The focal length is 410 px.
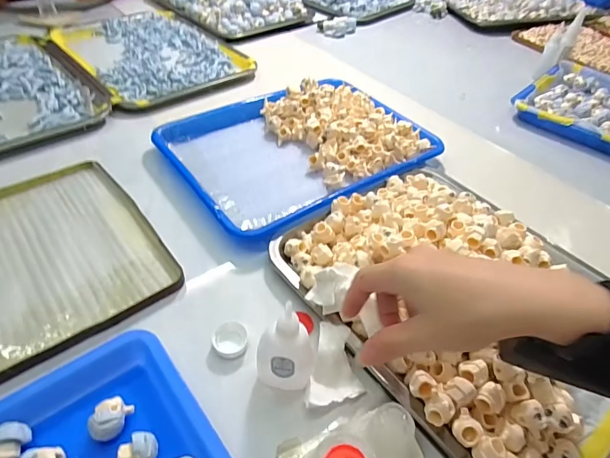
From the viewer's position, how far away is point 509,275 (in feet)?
0.739

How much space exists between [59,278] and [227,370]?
19.3 centimetres

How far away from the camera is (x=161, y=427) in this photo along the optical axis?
0.995 ft

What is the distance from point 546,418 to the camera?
295 mm

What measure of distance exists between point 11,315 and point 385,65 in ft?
2.552

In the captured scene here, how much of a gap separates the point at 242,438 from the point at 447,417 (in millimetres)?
151

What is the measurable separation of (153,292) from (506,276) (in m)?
0.295

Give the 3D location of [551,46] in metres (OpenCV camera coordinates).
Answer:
(0.453, -0.335, 0.747)

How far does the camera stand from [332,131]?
545mm

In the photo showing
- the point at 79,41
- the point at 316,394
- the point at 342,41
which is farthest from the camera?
the point at 342,41

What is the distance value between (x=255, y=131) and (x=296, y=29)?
0.425 meters

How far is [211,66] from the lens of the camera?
27.90 inches

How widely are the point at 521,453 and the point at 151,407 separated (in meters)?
0.272

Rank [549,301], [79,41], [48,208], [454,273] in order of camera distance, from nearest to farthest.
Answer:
[549,301], [454,273], [48,208], [79,41]

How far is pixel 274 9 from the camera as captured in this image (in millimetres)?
882

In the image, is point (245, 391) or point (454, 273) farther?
point (245, 391)

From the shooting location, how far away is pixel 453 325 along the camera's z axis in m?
0.232

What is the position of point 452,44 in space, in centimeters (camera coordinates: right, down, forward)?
(32.5, -40.7, 89.5)

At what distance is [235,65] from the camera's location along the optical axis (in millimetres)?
720

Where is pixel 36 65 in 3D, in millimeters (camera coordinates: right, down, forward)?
(-442, -269, 668)

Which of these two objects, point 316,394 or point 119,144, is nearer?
point 316,394

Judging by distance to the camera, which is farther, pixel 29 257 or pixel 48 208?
pixel 48 208

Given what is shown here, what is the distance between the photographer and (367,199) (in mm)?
448
